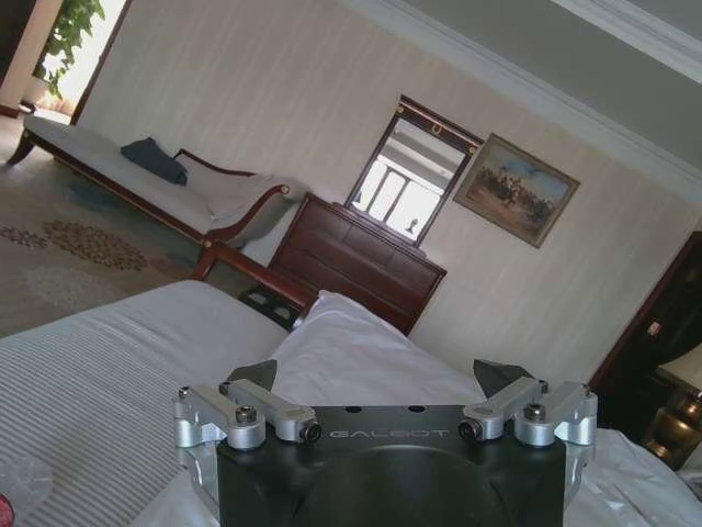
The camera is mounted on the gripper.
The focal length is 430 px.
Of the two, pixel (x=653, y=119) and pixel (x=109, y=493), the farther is pixel (x=653, y=119).
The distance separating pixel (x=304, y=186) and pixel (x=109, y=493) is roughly 2.65 m.
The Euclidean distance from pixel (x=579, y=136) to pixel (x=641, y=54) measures 0.95 m.
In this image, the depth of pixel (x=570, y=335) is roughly 3.52 m.
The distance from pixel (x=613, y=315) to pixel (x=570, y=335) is 0.37 m.
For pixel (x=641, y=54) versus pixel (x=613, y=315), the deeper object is pixel (x=613, y=315).
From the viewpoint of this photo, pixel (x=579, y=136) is 3.35 m away.
